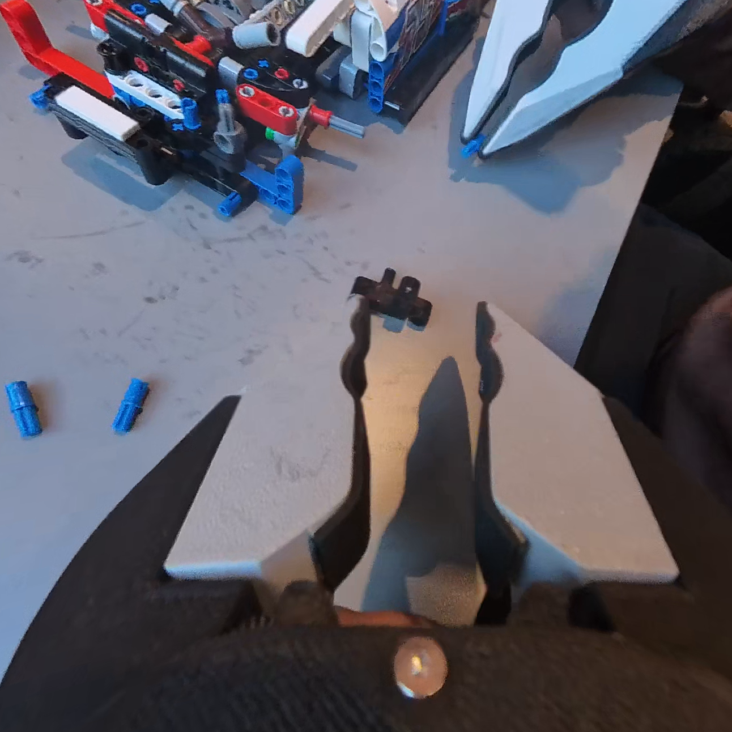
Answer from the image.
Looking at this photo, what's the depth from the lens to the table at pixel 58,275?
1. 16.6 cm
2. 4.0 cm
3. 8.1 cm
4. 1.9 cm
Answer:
1
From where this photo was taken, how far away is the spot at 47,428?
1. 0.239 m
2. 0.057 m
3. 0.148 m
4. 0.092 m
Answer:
3
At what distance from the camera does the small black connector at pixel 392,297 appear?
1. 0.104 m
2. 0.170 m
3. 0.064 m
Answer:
2
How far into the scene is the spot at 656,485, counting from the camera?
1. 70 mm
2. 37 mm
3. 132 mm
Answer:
1
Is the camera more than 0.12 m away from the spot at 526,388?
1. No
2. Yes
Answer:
1
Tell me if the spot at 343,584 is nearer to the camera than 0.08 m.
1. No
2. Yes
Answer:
1
